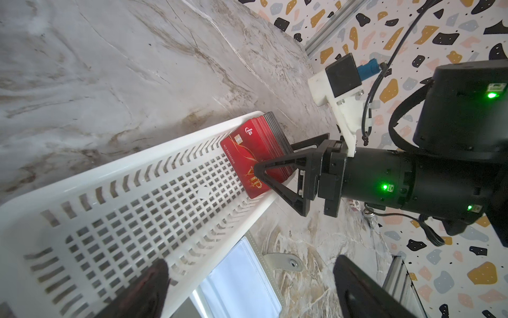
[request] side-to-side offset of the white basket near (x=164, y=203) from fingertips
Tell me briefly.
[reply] My estimate is 86 millimetres to the left.
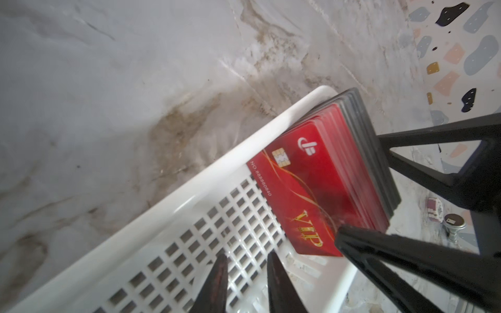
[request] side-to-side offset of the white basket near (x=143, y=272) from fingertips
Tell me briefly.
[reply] My estimate is 52 millimetres to the left.
